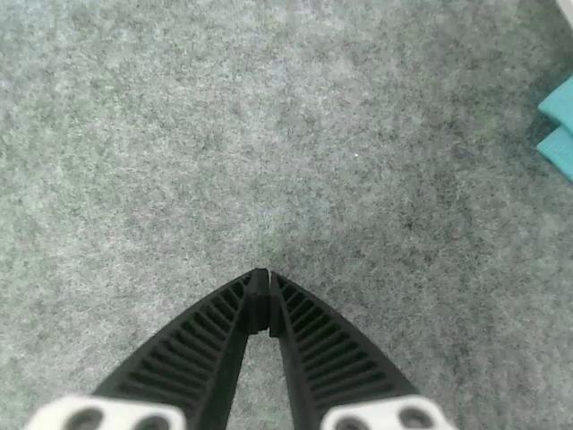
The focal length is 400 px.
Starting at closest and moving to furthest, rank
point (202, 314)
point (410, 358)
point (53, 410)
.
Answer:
point (53, 410)
point (202, 314)
point (410, 358)

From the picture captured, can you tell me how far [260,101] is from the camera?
14.5cm

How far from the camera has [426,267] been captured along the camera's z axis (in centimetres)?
13.7

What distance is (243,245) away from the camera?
0.139 metres

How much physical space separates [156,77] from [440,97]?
0.102 m

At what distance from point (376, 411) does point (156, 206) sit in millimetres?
101

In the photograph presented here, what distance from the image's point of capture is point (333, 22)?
5.80 inches

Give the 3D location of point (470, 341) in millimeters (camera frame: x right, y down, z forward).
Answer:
(58, 42, 134)

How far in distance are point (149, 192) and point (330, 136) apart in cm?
6.7

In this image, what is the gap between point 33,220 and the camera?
0.468ft

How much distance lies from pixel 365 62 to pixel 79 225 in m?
0.117

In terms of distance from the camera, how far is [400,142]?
0.466ft

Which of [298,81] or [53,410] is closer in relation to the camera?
[53,410]

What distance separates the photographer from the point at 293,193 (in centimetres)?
14.1

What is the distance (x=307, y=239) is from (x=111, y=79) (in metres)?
0.092

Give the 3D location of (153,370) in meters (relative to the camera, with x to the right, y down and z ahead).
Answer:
(-0.031, 0.033, 0.087)

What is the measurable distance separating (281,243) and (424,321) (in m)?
0.054

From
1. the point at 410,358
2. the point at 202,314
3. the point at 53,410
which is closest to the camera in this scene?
the point at 53,410

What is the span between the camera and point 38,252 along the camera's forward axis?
5.57 inches

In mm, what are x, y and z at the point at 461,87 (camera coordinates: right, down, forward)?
(59, -45, 143)

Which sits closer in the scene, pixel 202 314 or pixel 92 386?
pixel 202 314

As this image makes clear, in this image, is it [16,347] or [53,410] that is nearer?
[53,410]

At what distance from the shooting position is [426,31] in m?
0.146
